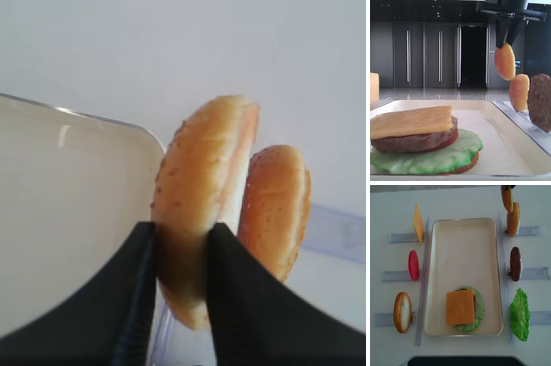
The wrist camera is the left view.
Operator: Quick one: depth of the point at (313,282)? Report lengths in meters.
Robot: Roughly 0.281 meters.
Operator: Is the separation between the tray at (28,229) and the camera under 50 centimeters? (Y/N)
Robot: Y.
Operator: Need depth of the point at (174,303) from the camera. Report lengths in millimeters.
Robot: Roughly 131 millimeters.
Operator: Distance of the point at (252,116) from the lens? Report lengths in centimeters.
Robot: Roughly 13.9 centimeters.
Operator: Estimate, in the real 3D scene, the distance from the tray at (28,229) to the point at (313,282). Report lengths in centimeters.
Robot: Roughly 21.9 centimeters.
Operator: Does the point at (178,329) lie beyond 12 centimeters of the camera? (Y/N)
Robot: Y.
